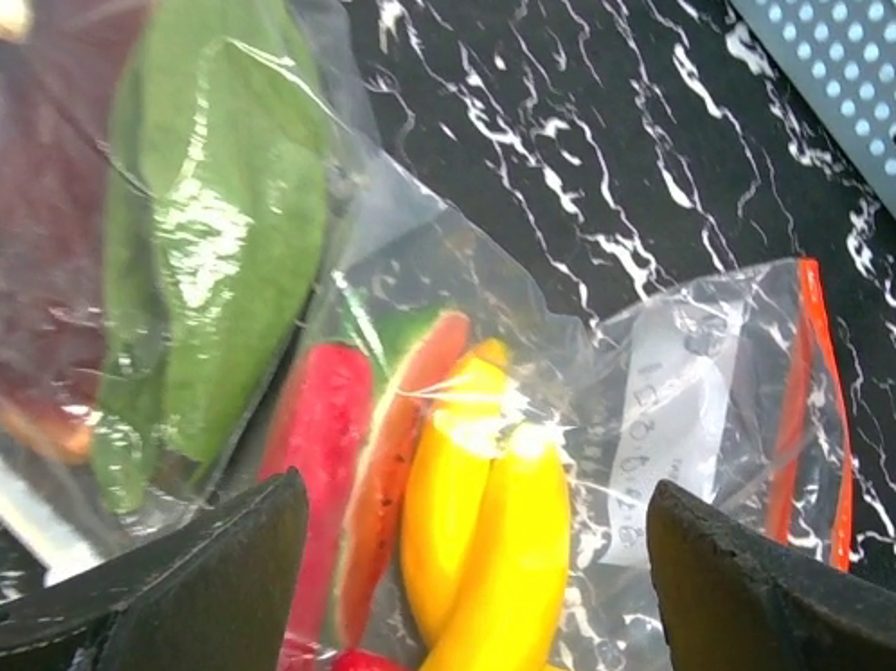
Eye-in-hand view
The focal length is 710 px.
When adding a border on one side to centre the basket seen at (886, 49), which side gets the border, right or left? right
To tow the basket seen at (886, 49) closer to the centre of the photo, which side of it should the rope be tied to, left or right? left
